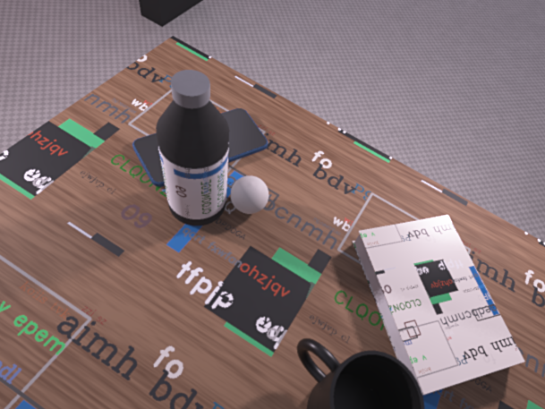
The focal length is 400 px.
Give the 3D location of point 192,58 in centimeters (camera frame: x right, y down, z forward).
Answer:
(-11.4, -21.1, 60.2)

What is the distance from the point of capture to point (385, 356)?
0.311 m

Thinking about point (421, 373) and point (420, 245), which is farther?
point (420, 245)

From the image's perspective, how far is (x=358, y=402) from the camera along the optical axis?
36.8cm

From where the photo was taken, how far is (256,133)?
52.8 centimetres

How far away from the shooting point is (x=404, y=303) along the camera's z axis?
40.3 cm

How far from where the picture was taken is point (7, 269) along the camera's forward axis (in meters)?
0.403

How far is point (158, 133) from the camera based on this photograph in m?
0.358

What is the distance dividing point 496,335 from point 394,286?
11.5cm

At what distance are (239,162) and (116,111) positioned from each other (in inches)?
6.66

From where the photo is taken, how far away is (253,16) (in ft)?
7.472

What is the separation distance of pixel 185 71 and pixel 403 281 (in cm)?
29.3

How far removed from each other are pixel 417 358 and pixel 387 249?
11.7cm

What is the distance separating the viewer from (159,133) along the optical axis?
357 mm

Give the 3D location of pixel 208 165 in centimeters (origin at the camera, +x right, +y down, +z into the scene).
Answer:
(-5.7, -3.5, 36.9)
